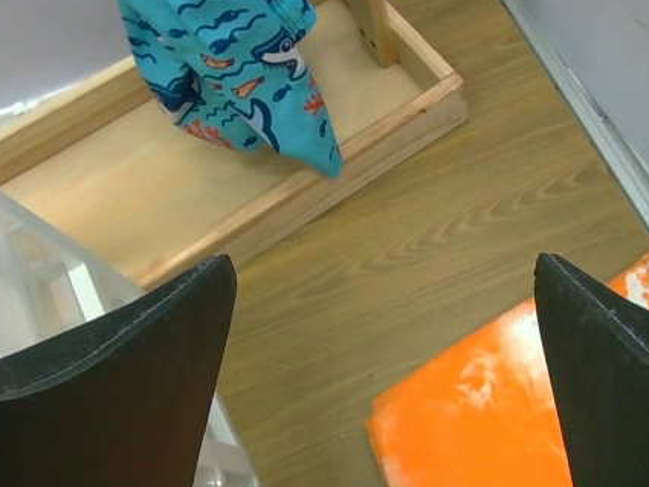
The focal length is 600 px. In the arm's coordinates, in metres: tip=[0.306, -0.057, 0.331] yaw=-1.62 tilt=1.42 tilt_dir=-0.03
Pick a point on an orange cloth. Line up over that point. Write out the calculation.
Orange cloth: at (468, 446)
Going straight down, the gripper lands at: (459, 445)
Error right in the picture ≈ 0.006 m
Error up in the picture ≈ -0.001 m
Picture right, in the arm's axes = (cos(yaw), sin(yaw)) = (cos(-1.62), sin(-1.62)) = (-0.049, -0.999)
Picture up, in the arm's axes = (-sin(yaw), cos(yaw)) = (0.999, -0.049)
Move = error right × picture right + error up × picture up = 0.006 × (-0.049, -0.999) + (-0.001) × (0.999, -0.049) = (-0.001, -0.006) m
New position = tip + move = (0.306, -0.057) + (-0.001, -0.006) = (0.305, -0.063) m
Length of the move = √((-0.001)² + (-0.006)²) = 0.006 m
Lined up already (within 0.02 m)? 0.006 < 0.02, so yes
